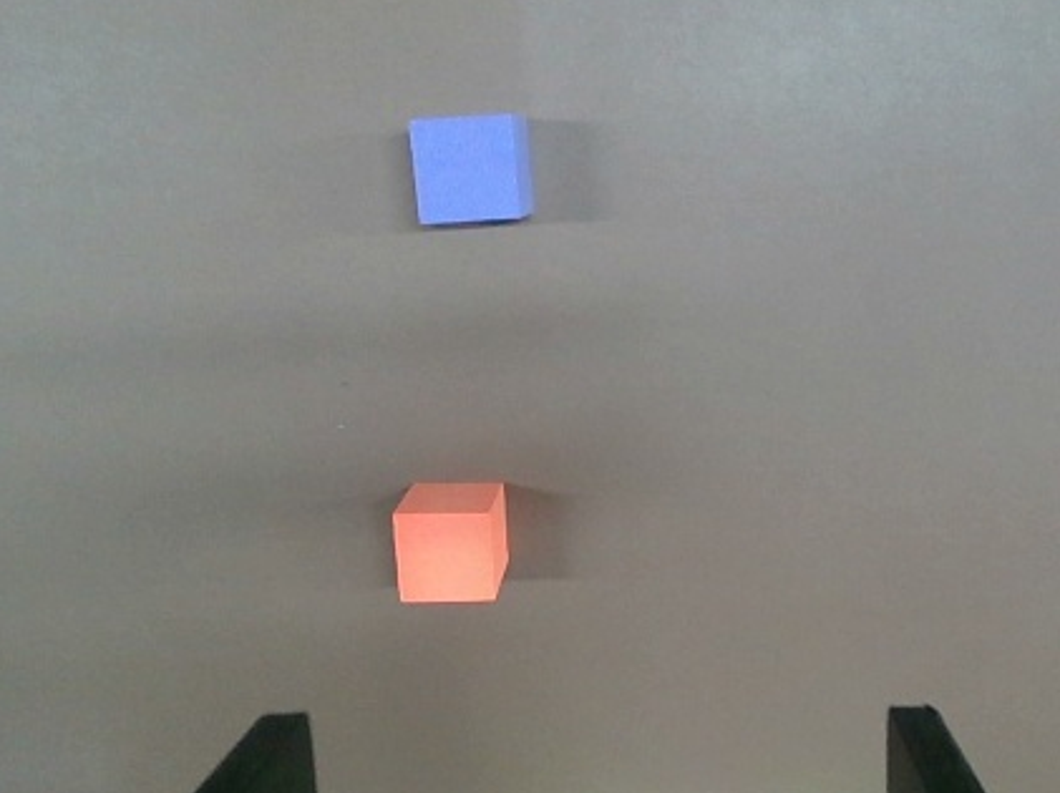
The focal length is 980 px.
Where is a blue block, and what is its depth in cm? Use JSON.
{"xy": [472, 159], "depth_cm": 56.9}
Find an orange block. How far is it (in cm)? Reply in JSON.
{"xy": [449, 529], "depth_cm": 61.8}
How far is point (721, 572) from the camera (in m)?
0.68
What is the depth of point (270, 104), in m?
0.61
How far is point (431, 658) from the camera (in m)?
0.70
